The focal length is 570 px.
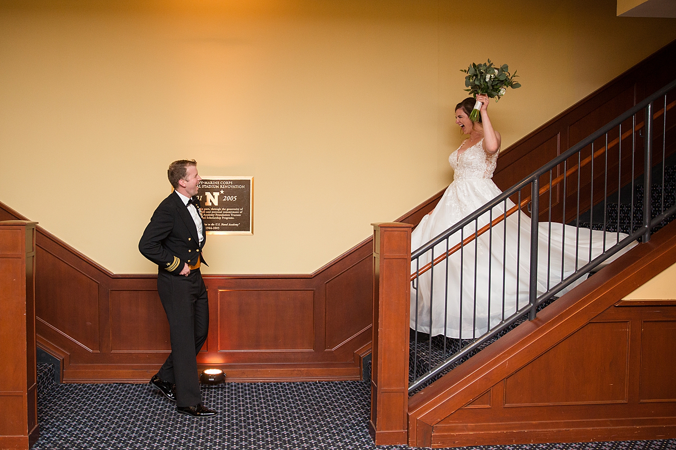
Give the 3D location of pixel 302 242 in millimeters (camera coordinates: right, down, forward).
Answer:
(-314, 158, 5039)

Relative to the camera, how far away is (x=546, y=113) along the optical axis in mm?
5203

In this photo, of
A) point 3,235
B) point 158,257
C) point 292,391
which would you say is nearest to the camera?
point 3,235

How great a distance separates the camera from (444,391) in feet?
11.4

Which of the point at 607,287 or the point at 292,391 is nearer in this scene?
the point at 607,287

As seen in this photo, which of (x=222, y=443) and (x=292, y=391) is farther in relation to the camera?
(x=292, y=391)

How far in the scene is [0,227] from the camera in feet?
10.8

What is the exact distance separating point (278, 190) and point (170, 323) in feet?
5.06

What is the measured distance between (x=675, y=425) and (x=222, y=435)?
9.46ft

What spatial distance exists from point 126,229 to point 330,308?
1907mm

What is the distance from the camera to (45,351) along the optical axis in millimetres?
4793

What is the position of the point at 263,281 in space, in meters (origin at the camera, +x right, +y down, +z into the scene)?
(-0.65, 0.50, 5.00)

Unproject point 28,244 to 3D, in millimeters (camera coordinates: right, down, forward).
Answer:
(-1856, 117, 3402)

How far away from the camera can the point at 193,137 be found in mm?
4914

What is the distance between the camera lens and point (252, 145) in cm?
496

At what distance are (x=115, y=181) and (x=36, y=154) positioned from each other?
690 millimetres

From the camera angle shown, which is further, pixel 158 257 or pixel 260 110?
pixel 260 110

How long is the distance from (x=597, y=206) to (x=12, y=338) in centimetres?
463

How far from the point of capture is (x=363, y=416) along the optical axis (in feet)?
13.1

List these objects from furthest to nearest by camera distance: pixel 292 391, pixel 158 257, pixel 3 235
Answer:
1. pixel 292 391
2. pixel 158 257
3. pixel 3 235

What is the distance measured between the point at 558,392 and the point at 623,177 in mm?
2480

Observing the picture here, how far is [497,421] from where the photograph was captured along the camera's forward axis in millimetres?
3527

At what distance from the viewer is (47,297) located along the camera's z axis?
4871mm
